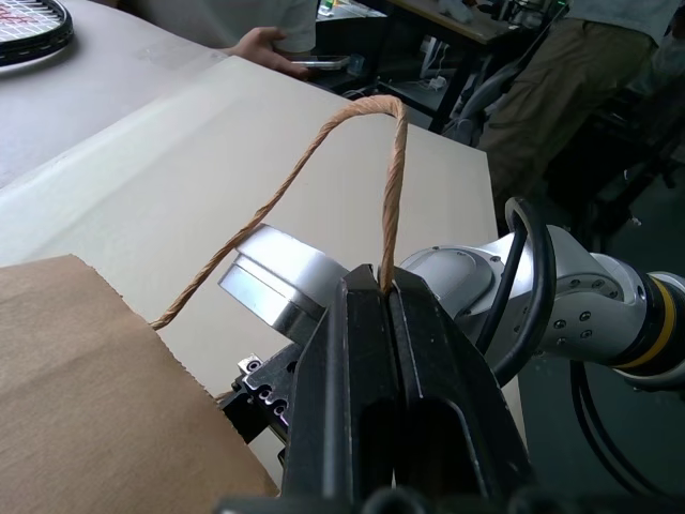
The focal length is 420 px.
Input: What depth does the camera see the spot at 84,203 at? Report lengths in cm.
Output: Looks like 29.3 cm.
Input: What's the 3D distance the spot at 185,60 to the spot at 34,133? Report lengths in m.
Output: Best guess: 0.241 m.
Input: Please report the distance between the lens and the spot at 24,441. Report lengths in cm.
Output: Close to 9.1 cm.
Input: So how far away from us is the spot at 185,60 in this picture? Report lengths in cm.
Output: About 51.6 cm from the camera.
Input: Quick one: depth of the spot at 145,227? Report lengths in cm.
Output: 29.5 cm from the camera.
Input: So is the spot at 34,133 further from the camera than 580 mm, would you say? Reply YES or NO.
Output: NO
